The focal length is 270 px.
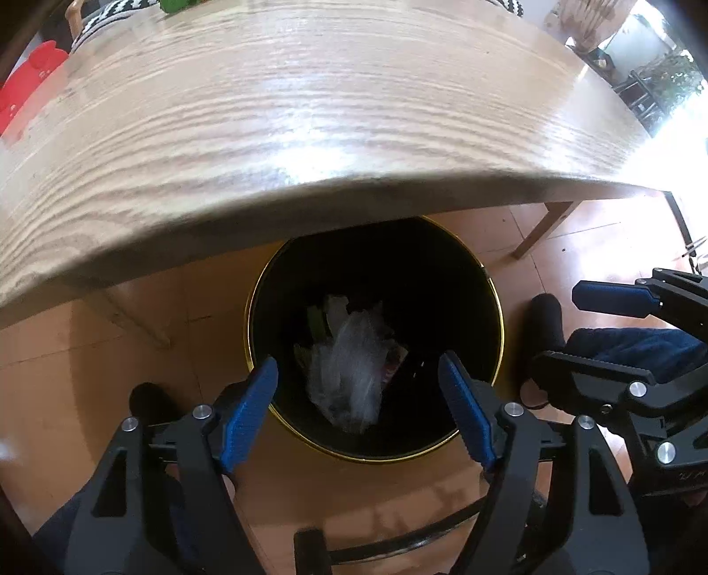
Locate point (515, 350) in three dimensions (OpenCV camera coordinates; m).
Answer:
(0.344, 0.139, 0.500)

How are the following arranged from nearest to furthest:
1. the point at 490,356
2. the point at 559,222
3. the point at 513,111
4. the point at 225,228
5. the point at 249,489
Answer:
the point at 225,228
the point at 513,111
the point at 490,356
the point at 249,489
the point at 559,222

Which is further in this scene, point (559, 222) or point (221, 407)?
point (559, 222)

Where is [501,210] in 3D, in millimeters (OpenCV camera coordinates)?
(380, -197, 612)

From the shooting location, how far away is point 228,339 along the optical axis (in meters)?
0.443

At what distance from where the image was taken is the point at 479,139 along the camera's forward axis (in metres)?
0.060

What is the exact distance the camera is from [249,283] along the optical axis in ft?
1.572

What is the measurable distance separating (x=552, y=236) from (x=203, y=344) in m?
0.894

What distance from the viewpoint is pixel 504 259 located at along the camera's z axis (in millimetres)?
566

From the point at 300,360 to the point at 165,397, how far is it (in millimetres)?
286

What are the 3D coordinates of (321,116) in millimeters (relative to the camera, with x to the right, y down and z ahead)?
(-8, -40, 55)

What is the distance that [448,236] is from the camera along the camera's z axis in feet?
0.870

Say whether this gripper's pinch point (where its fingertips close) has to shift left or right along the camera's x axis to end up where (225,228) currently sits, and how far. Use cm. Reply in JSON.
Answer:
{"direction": "left", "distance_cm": 2.6}

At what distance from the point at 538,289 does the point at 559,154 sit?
621mm

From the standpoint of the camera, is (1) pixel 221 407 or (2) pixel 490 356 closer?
(1) pixel 221 407

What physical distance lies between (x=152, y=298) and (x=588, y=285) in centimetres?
63.6

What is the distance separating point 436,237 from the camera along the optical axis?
0.278 meters

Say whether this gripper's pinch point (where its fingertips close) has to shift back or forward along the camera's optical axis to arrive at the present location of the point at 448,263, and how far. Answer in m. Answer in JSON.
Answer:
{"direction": "forward", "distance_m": 0.164}

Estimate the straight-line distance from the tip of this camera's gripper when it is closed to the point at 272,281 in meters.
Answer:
0.143

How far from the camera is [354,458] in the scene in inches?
7.42

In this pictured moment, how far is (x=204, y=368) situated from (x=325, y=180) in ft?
1.594

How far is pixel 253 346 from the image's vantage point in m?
0.210

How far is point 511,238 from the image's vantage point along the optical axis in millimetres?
589

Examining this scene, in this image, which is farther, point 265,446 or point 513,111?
point 265,446

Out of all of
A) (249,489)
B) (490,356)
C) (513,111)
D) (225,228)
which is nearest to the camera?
(225,228)

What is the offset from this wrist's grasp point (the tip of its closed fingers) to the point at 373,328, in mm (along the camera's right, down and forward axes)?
(28, 28, 273)

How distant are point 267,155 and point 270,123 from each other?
11 millimetres
